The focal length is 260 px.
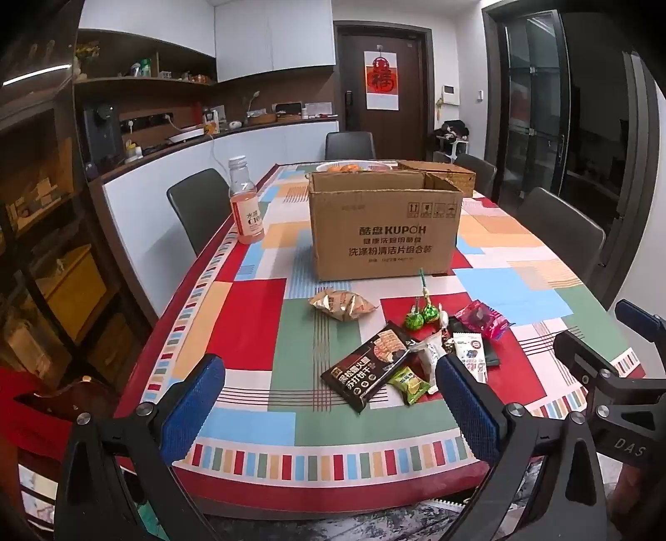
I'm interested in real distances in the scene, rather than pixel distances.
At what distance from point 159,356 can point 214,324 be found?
0.328ft

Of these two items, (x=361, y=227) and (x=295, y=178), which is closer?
(x=361, y=227)

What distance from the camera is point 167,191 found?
757 mm

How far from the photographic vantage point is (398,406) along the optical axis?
242 millimetres

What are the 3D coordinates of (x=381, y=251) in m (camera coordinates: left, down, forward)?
(-0.078, -0.048, 0.383)

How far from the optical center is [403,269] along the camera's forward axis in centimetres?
40.6

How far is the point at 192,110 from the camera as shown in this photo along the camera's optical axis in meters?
1.696

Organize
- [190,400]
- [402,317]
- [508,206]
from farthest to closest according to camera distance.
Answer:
[508,206], [402,317], [190,400]

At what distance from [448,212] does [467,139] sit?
90.08 inches

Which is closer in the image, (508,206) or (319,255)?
(319,255)

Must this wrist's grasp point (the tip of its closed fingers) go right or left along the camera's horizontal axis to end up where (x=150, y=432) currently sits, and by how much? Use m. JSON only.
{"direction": "left", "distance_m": 0.055}

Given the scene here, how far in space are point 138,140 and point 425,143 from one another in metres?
2.550

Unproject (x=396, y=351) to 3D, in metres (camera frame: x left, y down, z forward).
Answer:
(-0.077, 0.079, 0.284)

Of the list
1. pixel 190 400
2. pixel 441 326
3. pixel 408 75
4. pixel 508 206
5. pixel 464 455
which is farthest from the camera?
pixel 408 75

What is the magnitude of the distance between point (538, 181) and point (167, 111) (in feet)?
9.133

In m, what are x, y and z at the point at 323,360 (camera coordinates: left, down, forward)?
(0.008, 0.093, 0.298)

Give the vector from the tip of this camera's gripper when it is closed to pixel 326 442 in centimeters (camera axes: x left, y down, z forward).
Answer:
(0.3, 12.1, 8.5)

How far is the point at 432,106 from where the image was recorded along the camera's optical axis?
1935 mm

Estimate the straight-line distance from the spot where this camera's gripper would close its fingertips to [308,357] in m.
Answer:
0.183

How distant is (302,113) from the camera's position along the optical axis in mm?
1950

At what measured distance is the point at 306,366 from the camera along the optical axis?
0.293 m

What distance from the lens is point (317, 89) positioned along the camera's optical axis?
1.862 metres

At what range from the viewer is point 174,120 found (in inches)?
57.96

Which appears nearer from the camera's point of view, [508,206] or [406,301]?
[406,301]

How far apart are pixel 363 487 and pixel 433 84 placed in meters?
2.831

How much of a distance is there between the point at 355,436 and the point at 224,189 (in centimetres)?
112.5

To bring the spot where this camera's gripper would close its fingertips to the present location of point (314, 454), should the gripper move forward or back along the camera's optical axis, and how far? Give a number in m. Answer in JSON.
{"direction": "forward", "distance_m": 0.075}
